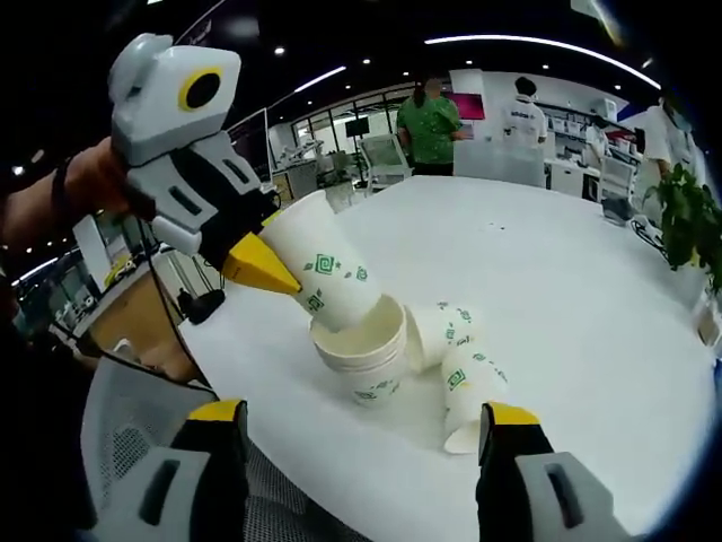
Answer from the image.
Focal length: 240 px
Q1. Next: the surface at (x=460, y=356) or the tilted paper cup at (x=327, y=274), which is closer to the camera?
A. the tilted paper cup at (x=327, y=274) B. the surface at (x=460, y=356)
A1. A

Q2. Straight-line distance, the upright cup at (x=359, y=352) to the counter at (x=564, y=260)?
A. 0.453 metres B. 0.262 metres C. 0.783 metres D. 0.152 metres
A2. A

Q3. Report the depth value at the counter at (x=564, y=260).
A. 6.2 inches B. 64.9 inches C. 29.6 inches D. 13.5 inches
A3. D

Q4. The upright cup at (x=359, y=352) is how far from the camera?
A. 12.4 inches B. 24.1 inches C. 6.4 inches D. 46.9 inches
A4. C

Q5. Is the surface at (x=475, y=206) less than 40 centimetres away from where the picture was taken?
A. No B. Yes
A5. A

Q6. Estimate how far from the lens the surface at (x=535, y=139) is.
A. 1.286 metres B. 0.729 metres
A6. A

